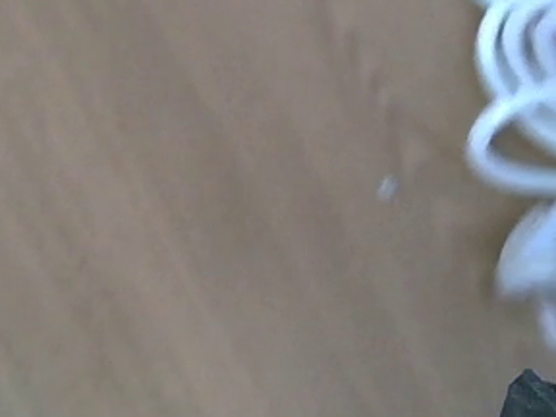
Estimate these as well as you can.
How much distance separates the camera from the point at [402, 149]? 26.3 cm
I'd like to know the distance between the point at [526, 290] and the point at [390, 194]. 5.2 cm
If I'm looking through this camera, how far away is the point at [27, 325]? 22.8 cm
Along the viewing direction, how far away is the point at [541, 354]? 27.7 cm
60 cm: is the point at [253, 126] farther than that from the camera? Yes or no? No
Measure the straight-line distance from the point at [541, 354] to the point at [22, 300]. 17.7 cm
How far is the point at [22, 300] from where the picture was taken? 22.8 cm
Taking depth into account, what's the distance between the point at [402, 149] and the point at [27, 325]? 13.6 cm
